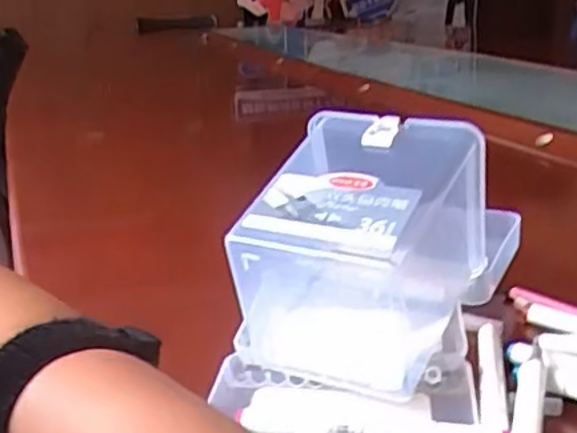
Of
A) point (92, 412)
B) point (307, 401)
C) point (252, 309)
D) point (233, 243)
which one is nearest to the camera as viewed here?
point (92, 412)

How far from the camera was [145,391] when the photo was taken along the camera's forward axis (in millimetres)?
225

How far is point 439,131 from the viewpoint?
0.479 meters

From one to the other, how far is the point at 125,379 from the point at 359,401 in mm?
252

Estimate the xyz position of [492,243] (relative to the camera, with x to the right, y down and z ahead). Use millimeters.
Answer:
(158, 21, 585)

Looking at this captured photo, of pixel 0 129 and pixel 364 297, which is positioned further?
pixel 0 129

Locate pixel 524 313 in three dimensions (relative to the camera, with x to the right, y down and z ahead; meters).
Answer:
(0.174, 0.072, 0.555)

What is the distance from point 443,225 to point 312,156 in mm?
105

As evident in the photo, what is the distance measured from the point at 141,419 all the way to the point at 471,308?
0.372 m

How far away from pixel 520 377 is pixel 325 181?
165mm

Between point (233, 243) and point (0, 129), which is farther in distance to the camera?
point (0, 129)

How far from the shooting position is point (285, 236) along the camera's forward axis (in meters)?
0.418

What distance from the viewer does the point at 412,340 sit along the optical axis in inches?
19.99

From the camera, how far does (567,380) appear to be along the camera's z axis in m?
0.449

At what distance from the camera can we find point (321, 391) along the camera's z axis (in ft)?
1.535

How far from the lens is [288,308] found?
544 mm

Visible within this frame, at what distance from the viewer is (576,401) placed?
43.9 cm

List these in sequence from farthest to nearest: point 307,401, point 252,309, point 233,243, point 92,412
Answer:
1. point 252,309
2. point 307,401
3. point 233,243
4. point 92,412

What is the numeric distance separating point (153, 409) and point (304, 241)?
20.1cm

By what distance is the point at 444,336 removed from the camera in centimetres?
49.5

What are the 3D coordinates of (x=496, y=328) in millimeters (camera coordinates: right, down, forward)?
(144, 77, 520)

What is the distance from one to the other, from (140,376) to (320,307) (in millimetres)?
332

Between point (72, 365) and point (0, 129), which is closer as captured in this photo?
point (72, 365)
